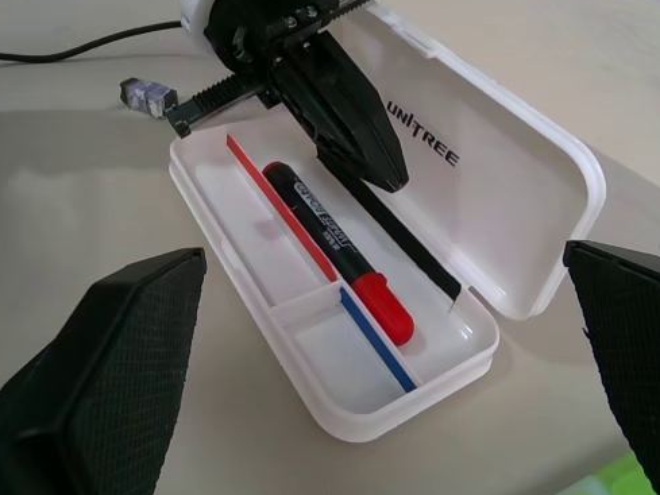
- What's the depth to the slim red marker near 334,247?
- About 250 mm.
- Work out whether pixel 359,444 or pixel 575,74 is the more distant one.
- Pixel 575,74.
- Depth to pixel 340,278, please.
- About 242 mm.
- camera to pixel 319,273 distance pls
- About 257 mm.
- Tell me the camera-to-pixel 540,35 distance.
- About 513 mm.
